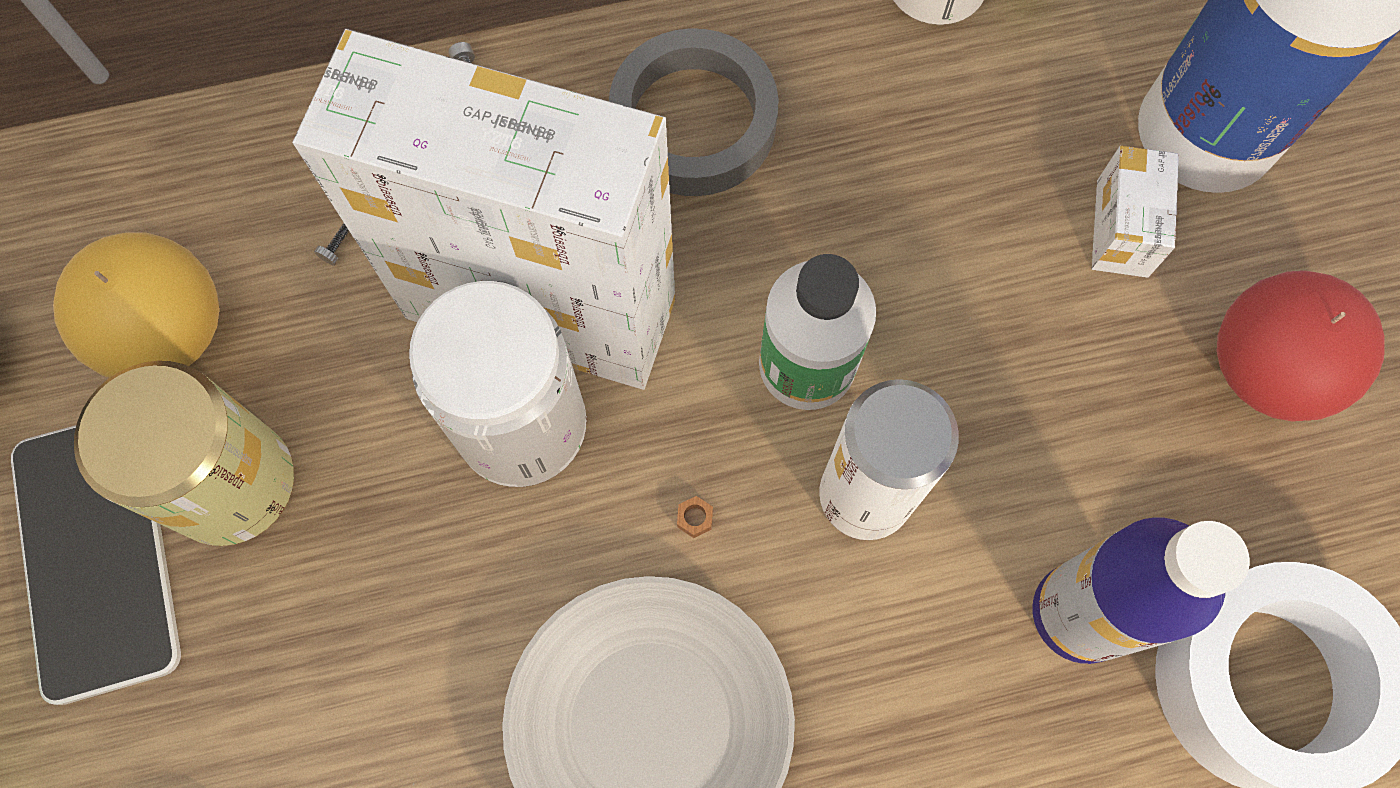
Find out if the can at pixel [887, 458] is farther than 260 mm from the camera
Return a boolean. True
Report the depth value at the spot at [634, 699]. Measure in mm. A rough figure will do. 648 mm.
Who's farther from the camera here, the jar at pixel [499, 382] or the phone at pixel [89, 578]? The phone.
